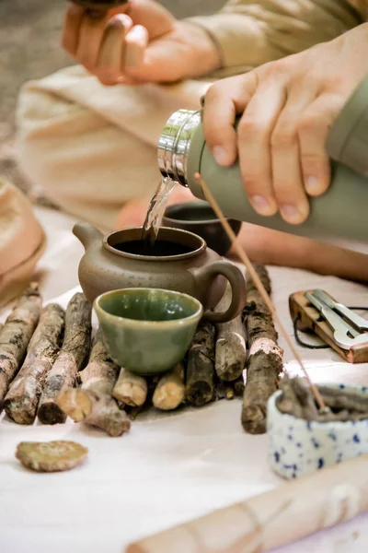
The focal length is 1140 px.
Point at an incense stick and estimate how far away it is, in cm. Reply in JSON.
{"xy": [257, 283], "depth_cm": 70.2}
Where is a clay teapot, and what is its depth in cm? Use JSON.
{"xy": [157, 265], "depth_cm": 80.4}
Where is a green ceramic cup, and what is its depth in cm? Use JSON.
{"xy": [147, 327], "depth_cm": 73.8}
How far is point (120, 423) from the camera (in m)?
0.73
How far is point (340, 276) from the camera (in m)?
1.02
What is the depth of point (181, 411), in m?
0.77
